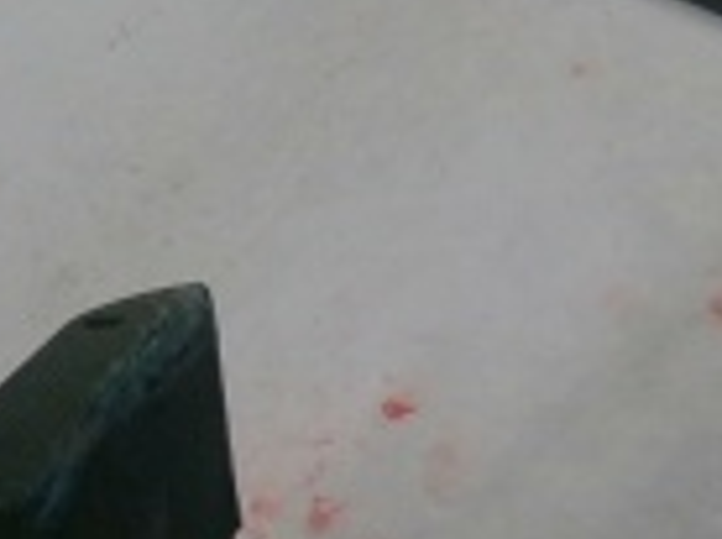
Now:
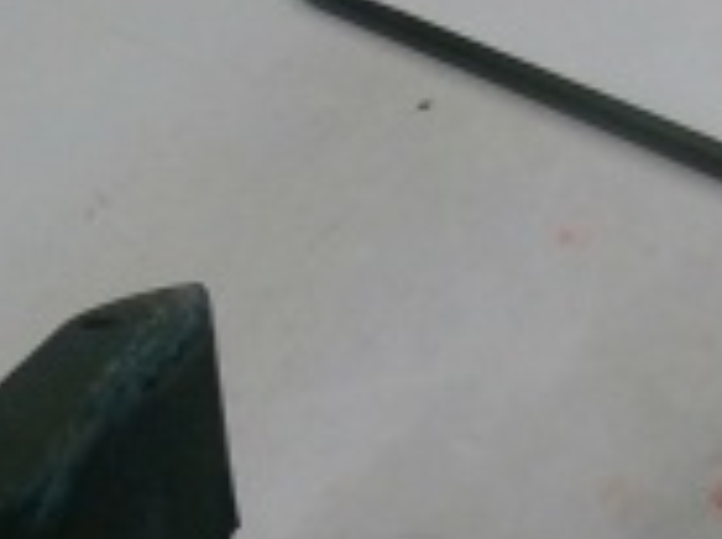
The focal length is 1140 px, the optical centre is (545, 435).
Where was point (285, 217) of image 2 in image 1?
[303, 49]
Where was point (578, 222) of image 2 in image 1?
[591, 56]
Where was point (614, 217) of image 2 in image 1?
[627, 52]
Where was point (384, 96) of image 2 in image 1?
out of view
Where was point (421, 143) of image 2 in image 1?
out of view
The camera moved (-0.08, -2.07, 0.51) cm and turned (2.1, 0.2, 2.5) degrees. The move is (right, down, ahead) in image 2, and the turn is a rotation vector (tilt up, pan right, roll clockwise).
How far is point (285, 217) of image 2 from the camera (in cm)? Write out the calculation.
Same point in image 1: (303, 49)
Lens distortion: small
Corrected for the turn = (303, 49) rotated by (-2.1, -0.2, -2.5) degrees = (286, 106)
Shift in y = 106 - 217 = -111 px
Pixels from centre = 106 - 435 = -329 px
Depth = (focal length × move down - pixels from centre × move ahead) / shift = (1140 × (-2.07) - (-329) × 0.51) / (-111) = (-2359.8 - (-167.79)) / (-111) = -2192.01 / (-111) = 19.7 cm
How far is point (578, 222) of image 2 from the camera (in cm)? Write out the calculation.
Same point in image 1: (591, 56)
Lens distortion: small
Corrected for the turn = (591, 56) rotated by (-2.1, -0.2, -2.5) degrees = (571, 100)
Shift in y = 100 - 222 = -122 px
Pixels from centre = 100 - 435 = -335 px
Depth = (focal length × move down - pixels from centre × move ahead) / shift = (1140 × (-2.07) - (-335) × 0.51) / (-122) = (-2359.8 - (-170.85)) / (-122) = -2188.95 / (-122) = 17.9 cm
